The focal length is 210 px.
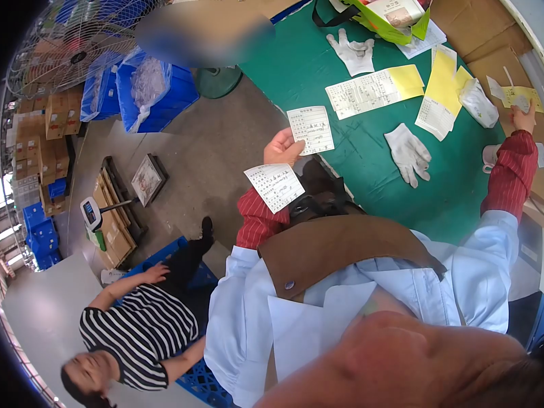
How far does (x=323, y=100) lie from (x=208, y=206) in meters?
1.341

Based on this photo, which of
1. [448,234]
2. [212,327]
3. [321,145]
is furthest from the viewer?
[448,234]

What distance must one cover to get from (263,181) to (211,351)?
0.872 feet

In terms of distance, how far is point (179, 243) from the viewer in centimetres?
166.4

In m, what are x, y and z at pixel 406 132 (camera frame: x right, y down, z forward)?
(0.340, -0.188, 0.432)

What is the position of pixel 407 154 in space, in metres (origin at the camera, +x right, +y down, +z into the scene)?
(0.356, -0.133, 0.457)

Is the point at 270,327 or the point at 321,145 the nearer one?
the point at 270,327

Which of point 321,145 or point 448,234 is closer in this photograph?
point 321,145

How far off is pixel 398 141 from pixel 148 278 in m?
1.118

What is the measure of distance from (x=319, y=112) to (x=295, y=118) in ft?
0.149

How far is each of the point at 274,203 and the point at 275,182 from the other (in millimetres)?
36

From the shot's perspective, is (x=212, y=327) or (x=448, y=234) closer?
(x=212, y=327)

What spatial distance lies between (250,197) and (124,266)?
2.784 meters

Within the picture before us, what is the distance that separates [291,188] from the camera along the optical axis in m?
0.359

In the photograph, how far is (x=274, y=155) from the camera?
0.351m

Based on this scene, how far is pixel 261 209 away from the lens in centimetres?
34.7

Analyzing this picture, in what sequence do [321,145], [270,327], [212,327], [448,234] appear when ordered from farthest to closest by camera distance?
[448,234] → [321,145] → [212,327] → [270,327]

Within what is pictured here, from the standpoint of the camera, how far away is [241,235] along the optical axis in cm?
37.9

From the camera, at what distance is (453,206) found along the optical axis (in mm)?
468

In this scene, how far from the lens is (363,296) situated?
17.4 cm

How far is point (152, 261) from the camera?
4.318 ft

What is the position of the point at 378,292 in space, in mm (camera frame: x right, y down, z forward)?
(113, 97, 189)

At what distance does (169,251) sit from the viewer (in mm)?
1533
